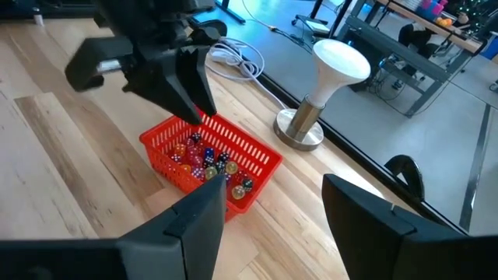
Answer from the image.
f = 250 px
How do I reposition the tool tip sideways and up or down so it's aimed at the white ball-shaped lamp at 343,64 (millimeters)? No need to be exact. Answer in JSON. Use signs: + is right and down.
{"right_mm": 121, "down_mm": -28}
The red basket at 258,159: how far in front of the fingers, along the direction the hand points (millimeters)? No need to be exact. Answer in JSON.
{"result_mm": 233}
Quick one: lateral offset from the jaws to the dice at 180,148 (millimeters)? No need to be exact. Answer in JSON. Count right as positive.
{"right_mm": -114}
